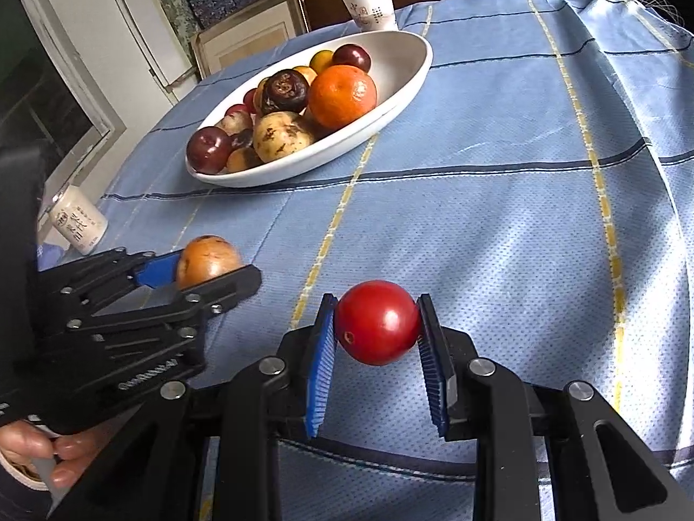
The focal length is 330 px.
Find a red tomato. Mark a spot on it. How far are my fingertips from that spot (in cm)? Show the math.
Where the fingertips would meet: pixel (381, 312), depth ≈ 12.9 cm
Red tomato: pixel (377, 323), depth ≈ 10.1 cm
Ahead = object depth − fingertip depth = 10.1 − 12.9 = -2.8 cm
Right of the fingertips ≈ -0.1 cm
Down from the fingertips ≈ -0.4 cm
Straight-line distance = √(ahead² + right² + down²) = √((-2.8)² + (-0.1)² + (-0.4)²) = 2.8 cm
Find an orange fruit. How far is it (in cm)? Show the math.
Position in the image: (341, 96)
Edge pixels: (309, 114), (369, 76)
Span in the image = √((369 − 309)² + (114 − 76)²) = 71 px
Physical span ≈ 4.7 cm
Depth = focal length × physical span / span in the image = 330 × 4.7 / 71 = 21.8 cm
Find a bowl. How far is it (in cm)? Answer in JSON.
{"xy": [401, 57], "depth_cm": 31.0}
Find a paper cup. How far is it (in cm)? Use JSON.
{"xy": [368, 3], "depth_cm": 38.2}
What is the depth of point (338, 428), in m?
0.12
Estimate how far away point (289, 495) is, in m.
0.10
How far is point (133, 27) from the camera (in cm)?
102.9
